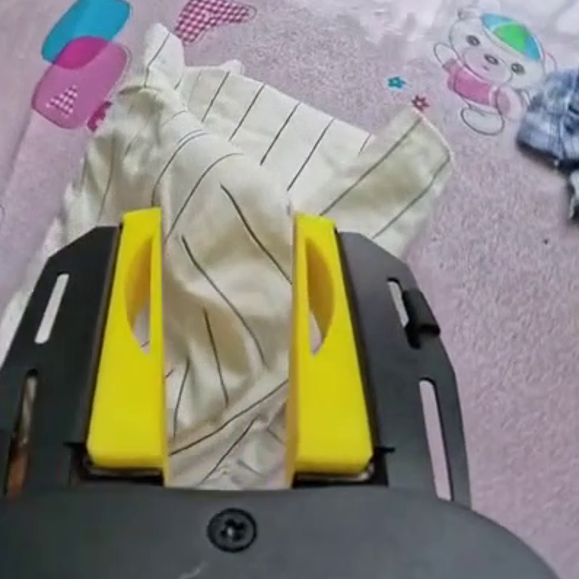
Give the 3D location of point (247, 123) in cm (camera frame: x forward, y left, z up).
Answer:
(30.7, 3.2, 13.2)

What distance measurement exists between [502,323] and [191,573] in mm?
305

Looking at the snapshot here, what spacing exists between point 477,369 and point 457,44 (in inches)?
11.40

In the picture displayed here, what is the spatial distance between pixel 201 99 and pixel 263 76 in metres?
0.078

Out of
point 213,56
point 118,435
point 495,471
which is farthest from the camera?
point 213,56

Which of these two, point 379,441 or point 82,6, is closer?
point 379,441

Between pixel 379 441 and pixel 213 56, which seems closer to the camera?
pixel 379 441

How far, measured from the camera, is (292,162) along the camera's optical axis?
291 mm

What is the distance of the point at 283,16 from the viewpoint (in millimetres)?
365

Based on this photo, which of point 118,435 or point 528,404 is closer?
point 118,435

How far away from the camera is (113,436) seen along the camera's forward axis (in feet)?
0.207

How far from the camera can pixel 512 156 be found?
1.018 ft

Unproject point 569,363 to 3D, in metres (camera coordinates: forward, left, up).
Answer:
(0.283, -0.218, -0.065)

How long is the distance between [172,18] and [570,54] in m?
0.441

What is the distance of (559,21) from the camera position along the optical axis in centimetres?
31.8

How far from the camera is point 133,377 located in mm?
71

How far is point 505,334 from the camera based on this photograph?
0.295 meters

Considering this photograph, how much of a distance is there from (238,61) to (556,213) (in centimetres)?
31.9

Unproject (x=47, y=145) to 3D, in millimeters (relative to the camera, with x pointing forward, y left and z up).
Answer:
(397, 279, 161)

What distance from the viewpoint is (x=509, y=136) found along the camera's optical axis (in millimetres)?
313

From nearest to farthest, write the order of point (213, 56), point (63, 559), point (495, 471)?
1. point (63, 559)
2. point (495, 471)
3. point (213, 56)

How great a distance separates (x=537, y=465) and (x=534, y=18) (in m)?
0.408

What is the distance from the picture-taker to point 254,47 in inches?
14.25
